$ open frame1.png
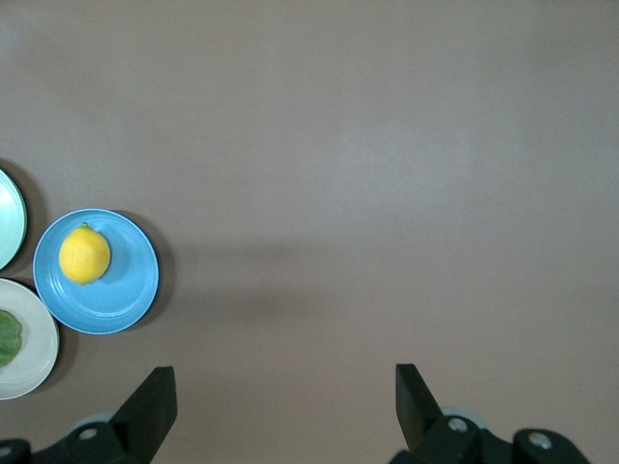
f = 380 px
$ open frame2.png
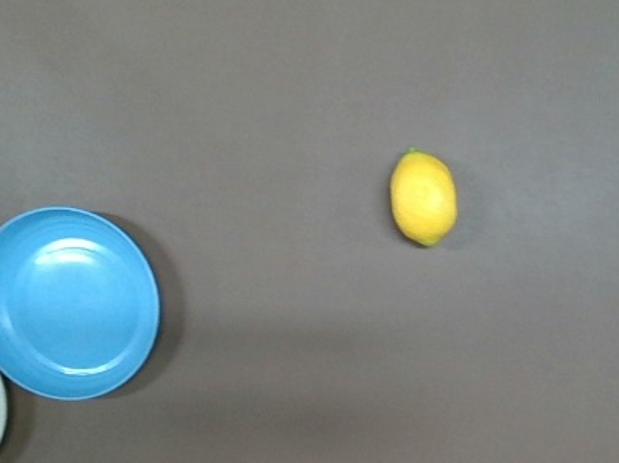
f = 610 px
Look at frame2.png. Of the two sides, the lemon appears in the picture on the right.
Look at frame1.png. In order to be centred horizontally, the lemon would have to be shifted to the right.
